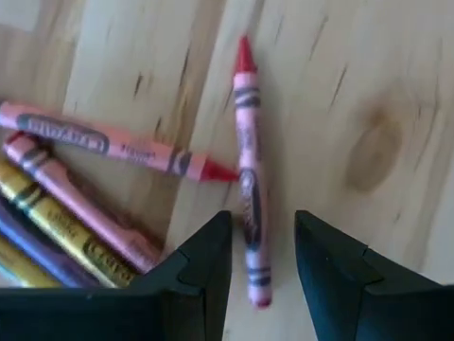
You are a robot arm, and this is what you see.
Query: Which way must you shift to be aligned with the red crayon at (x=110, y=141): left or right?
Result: left
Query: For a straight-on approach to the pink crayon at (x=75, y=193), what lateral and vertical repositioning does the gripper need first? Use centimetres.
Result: 6.4 to the left, 1.4 up
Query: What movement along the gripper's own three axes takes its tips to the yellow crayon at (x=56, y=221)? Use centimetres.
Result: 7.0 to the left, 0.6 up, 0.7 back
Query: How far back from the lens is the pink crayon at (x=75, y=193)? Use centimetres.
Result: 10.2
